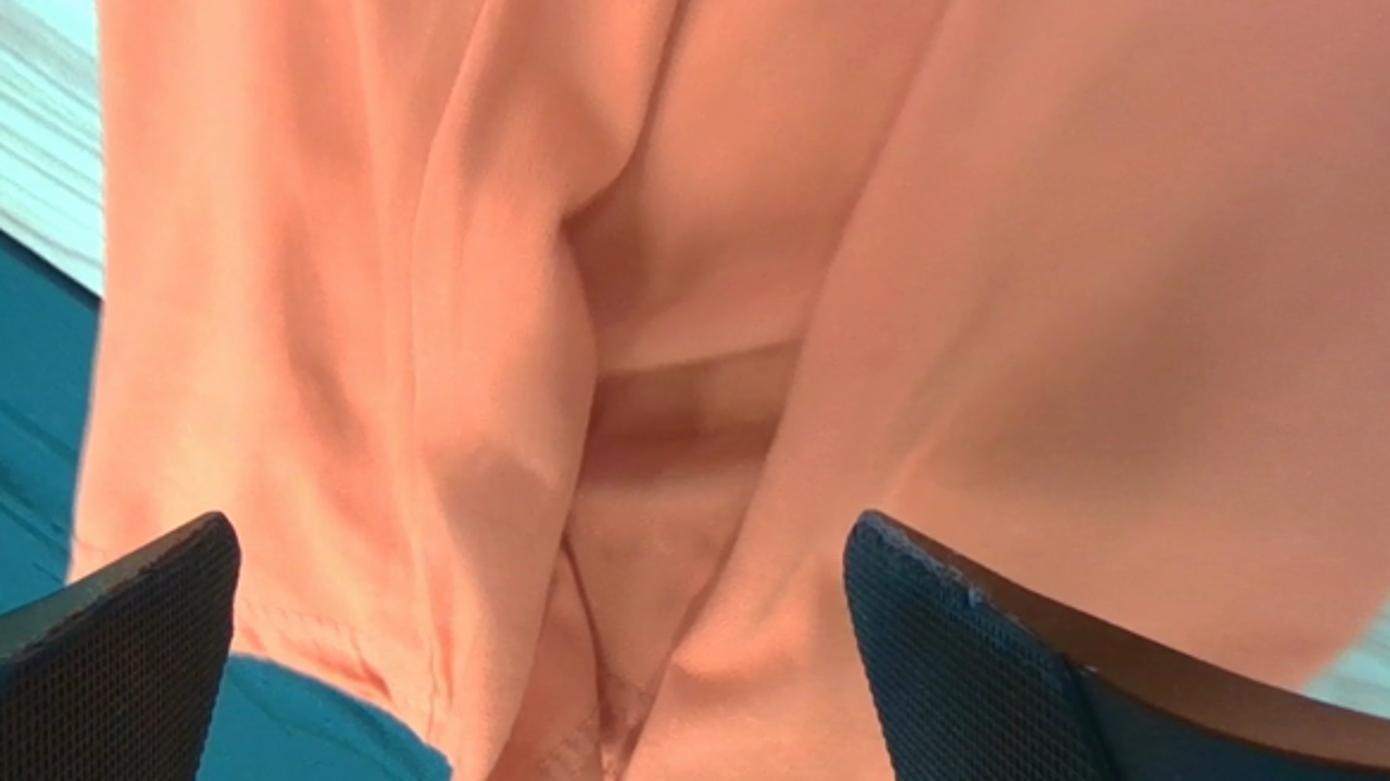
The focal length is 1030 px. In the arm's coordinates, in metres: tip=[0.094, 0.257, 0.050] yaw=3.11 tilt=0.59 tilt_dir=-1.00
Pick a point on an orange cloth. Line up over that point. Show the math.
Orange cloth: at (729, 191)
Going straight down, the gripper lands at: (634, 414)
Error right in the image ≈ 0.015 m
Error up in the image ≈ 0.041 m
Image right, in the arm's axes = (cos(yaw), sin(yaw)) = (cos(3.11), sin(3.11)) = (-1.000, 0.032)
Image up, in the arm's axes = (-sin(yaw), cos(yaw)) = (-0.032, -1.000)
Move = error right × image right + error up × image up = 0.015 × (-1.000, 0.032) + 0.041 × (-0.032, -1.000) = (-0.016, -0.041) m
Target = tip + move = (0.094, 0.257) + (-0.016, -0.041) = (0.078, 0.216) m
Distance to move = √((-0.016)² + (-0.041)²) = 0.044 m
Lined up before moving (within 0.02 m)? 0.044 ≥ 0.02, so no
